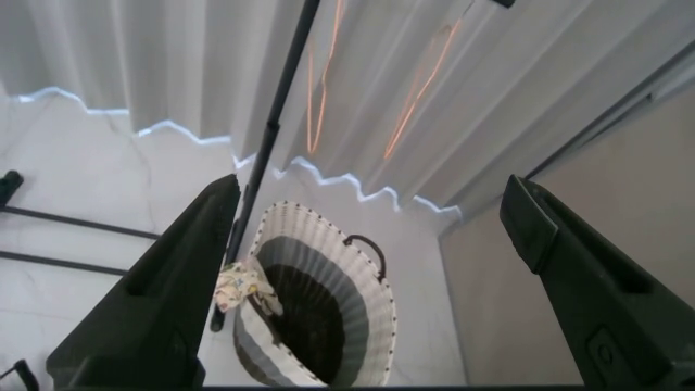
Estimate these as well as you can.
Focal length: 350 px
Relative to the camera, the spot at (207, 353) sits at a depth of 1077 millimeters.
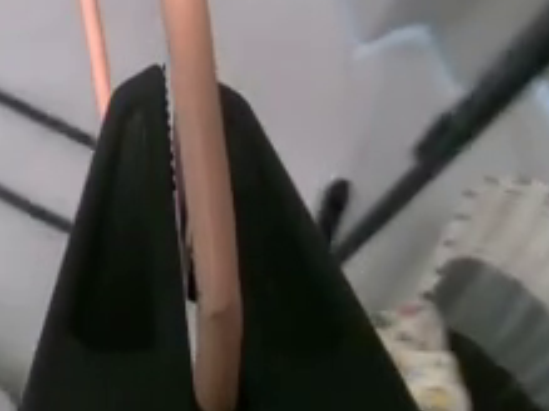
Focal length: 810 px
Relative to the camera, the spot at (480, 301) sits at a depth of 1053 millimeters.
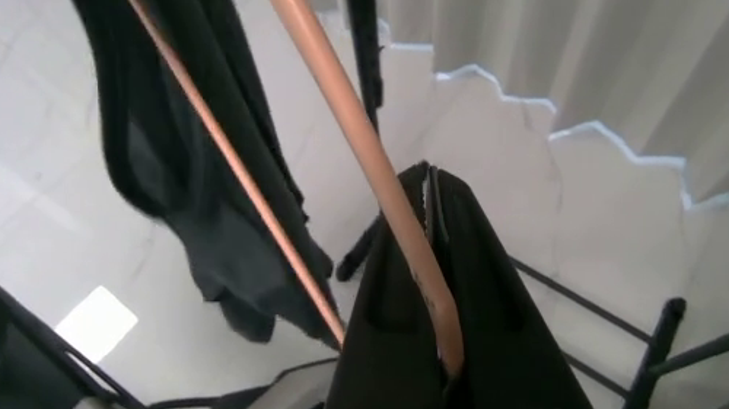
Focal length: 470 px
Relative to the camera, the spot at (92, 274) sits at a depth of 1264 millimeters.
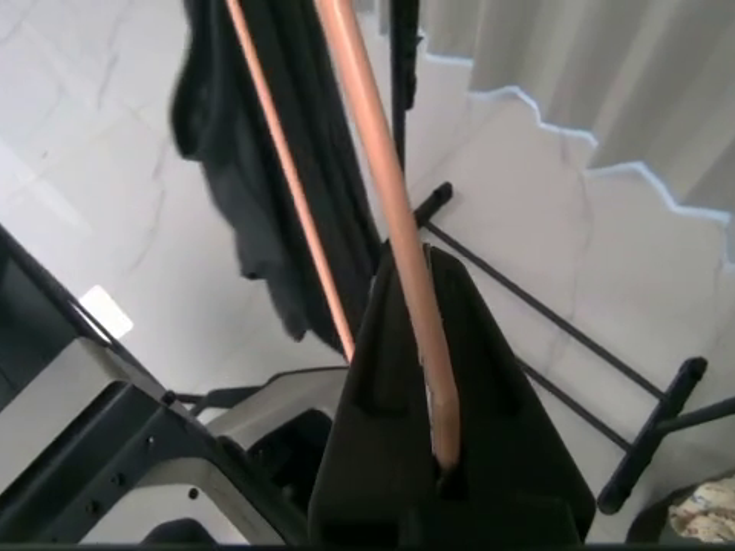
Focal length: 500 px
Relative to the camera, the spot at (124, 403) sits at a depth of 370 millimeters.
